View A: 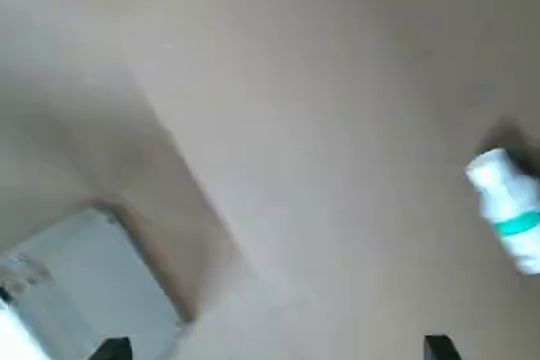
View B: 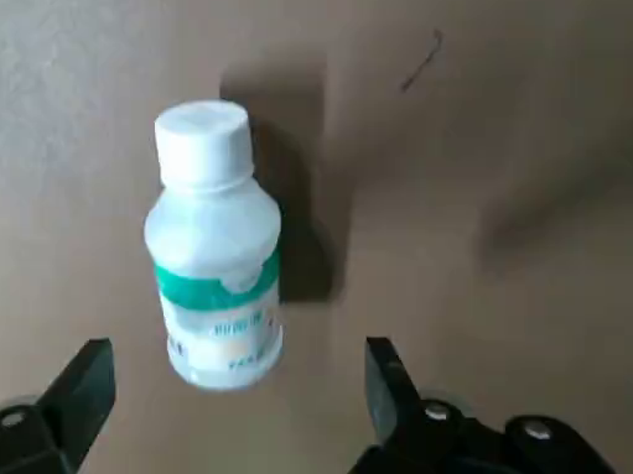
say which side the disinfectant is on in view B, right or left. left
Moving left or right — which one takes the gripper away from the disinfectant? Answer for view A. left
